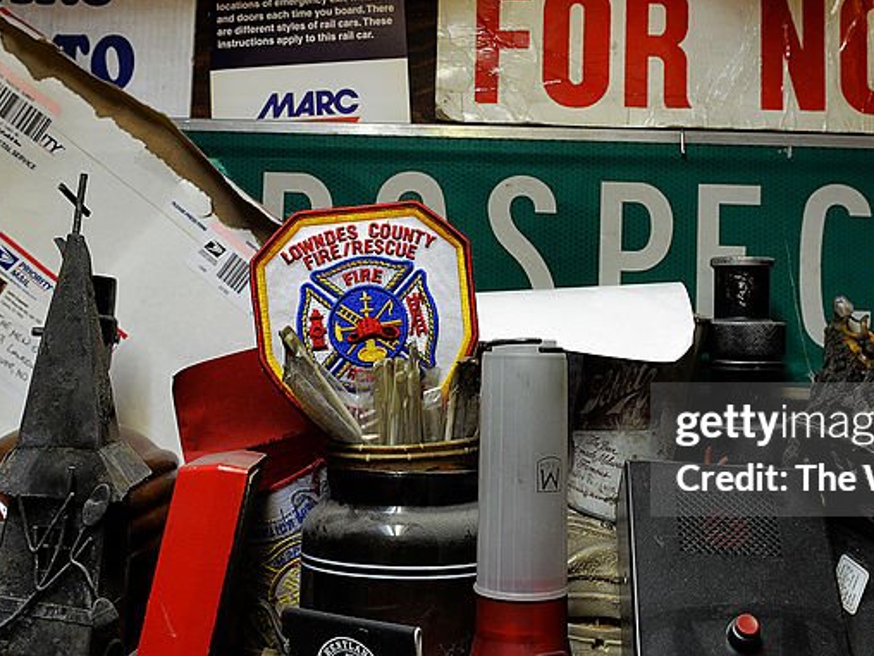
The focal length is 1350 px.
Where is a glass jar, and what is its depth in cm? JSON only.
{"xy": [403, 570], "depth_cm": 65.7}
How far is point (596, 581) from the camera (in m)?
0.72
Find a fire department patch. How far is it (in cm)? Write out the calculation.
Pixel: (365, 293)
Edges: (253, 293), (472, 295)
Size in pixels = sqrt((472 - 253)^2 + (295 - 293)^2) = 219 px
True size: about 12.4 cm
Distance from the camera = focal length * true size / size in pixels = 1350 * 12.4 / 219 = 76.4 cm
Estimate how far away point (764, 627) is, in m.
0.63
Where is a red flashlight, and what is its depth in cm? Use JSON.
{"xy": [522, 600], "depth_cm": 61.4}
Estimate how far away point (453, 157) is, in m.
0.95
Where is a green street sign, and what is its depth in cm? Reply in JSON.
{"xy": [678, 204], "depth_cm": 93.9}
